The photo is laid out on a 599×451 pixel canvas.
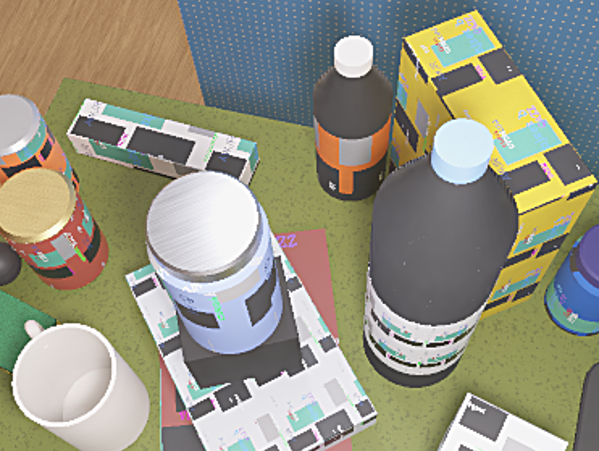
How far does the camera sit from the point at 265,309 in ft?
1.645

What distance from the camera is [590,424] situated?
62.8cm

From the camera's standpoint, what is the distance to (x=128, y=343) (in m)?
0.690

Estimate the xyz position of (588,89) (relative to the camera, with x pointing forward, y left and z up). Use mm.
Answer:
(1065, -389, 182)

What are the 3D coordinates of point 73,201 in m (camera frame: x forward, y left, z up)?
(0.638, 0.191, 0.020)

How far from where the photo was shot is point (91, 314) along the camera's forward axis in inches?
27.75

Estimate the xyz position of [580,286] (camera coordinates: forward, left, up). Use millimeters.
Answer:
(602, -217, -48)

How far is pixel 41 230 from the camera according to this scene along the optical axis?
62.3 cm

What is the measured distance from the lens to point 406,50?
1.898ft

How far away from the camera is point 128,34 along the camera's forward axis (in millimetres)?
2026

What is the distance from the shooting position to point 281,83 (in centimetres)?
124.0

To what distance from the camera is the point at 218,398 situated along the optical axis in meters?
0.606
